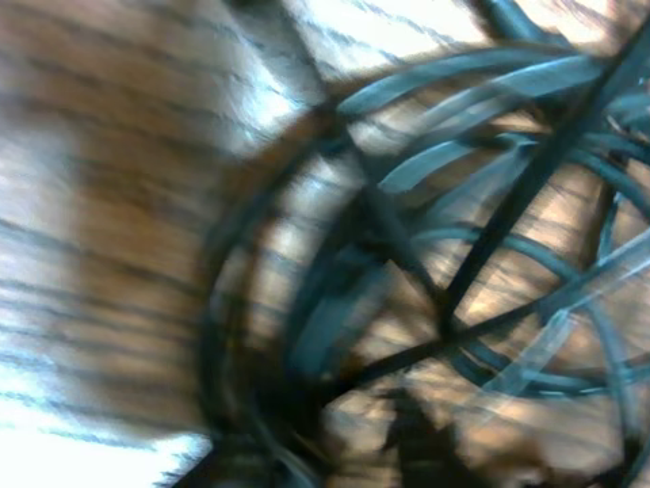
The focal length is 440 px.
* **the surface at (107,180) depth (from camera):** 78mm
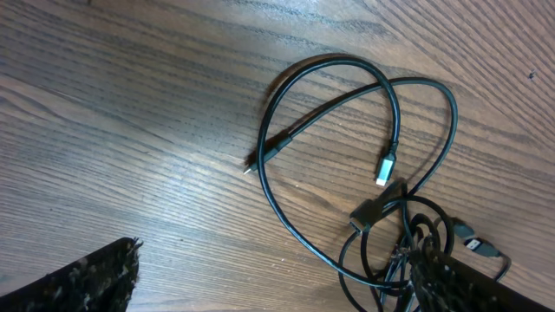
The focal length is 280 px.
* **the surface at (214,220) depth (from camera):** 225mm
